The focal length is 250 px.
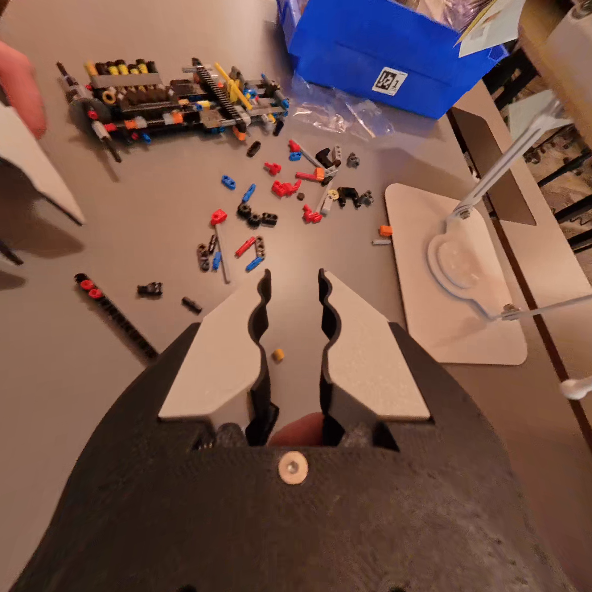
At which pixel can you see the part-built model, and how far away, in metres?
[172,95], 0.216 metres

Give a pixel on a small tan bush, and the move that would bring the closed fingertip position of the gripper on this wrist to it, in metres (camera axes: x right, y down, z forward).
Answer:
(278,355), offset (-0.014, 0.061, 0.041)

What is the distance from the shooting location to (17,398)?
5.65 inches

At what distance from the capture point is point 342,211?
28.1 cm

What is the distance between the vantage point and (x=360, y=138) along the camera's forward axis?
0.33m

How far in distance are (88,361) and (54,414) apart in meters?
0.03

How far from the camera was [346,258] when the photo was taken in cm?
25.9

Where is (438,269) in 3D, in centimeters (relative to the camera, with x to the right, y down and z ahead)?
(16.3, -3.1, 28.4)

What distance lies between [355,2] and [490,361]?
41.1cm

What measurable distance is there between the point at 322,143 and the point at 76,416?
0.35 metres

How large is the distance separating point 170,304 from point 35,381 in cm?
8.5

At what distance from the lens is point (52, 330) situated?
0.524 feet

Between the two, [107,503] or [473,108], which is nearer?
[107,503]

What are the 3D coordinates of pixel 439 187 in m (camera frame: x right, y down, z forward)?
(0.207, -0.157, 0.358)

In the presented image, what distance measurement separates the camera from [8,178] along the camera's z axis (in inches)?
7.20

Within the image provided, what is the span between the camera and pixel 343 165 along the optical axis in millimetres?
309

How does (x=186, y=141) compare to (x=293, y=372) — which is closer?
(x=293, y=372)

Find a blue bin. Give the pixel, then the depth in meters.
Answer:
(385,58), 0.324 meters

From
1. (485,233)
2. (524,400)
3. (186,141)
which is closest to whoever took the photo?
(186,141)

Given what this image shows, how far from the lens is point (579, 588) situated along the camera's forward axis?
0.21 metres
